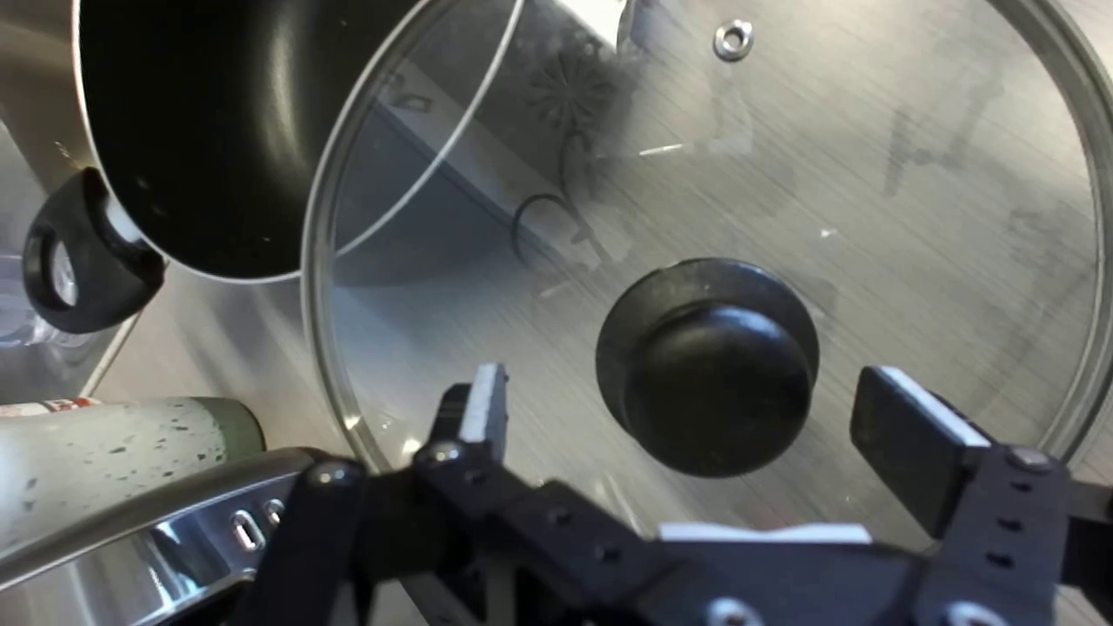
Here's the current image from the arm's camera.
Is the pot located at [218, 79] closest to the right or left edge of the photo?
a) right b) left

b

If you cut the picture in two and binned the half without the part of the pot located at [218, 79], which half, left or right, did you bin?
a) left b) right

b

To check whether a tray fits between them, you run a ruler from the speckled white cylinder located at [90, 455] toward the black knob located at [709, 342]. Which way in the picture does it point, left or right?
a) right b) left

a

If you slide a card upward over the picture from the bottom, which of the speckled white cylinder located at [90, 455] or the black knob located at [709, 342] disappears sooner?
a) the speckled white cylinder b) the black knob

a

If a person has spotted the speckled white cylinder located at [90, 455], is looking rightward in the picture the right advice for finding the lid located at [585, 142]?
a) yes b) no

a

